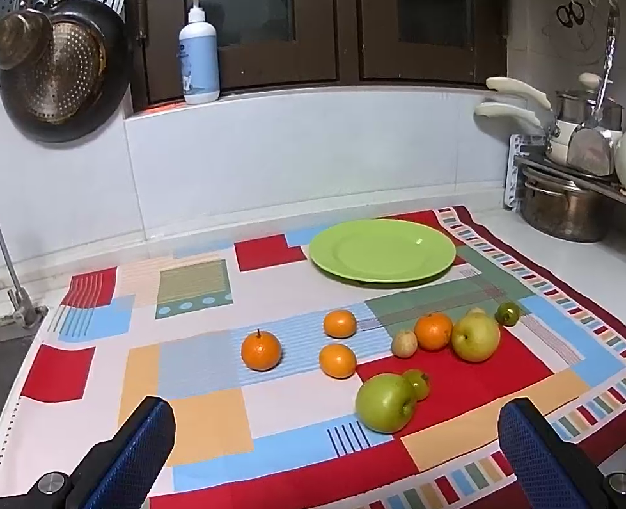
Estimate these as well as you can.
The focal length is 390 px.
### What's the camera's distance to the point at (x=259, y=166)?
63.8cm

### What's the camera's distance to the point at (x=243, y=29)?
60.3cm

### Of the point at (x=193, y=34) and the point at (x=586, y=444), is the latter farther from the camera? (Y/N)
N

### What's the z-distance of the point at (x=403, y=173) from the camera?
71.4cm

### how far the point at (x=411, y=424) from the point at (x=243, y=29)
65.1cm

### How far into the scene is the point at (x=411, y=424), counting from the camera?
30.5cm

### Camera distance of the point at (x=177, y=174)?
60.3cm

